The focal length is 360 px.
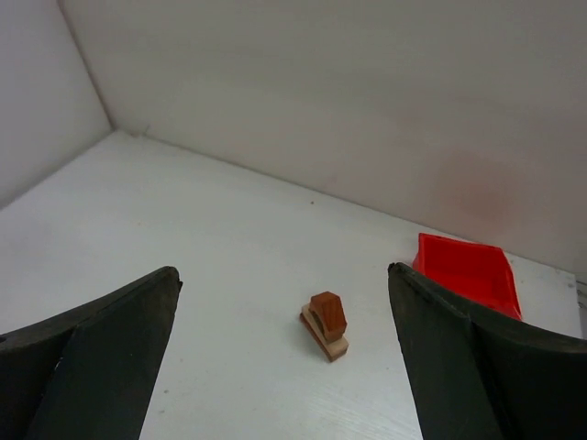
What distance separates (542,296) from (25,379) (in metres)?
0.758

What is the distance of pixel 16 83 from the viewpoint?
2.330 ft

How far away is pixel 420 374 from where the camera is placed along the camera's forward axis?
0.110 meters

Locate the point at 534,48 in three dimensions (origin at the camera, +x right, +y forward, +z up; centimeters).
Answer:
(32.0, 47.9, 23.3)

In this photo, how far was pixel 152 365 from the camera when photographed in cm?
12.2

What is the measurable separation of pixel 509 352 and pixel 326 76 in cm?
62.1

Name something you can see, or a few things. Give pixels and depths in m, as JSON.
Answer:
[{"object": "red bin", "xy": [466, 271], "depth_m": 0.641}]

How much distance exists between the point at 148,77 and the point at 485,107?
0.669 m

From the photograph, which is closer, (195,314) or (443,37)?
(443,37)

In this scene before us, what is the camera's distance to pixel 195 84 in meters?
0.745

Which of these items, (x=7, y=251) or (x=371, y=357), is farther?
(x=7, y=251)

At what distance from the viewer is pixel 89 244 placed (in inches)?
26.68

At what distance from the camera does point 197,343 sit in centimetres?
55.6

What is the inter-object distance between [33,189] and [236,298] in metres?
0.530

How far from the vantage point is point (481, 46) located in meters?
0.501

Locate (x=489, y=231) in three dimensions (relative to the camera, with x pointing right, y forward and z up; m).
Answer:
(0.377, 0.701, -0.017)

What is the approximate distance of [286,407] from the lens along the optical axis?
499 millimetres

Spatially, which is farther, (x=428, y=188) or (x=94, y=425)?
(x=428, y=188)
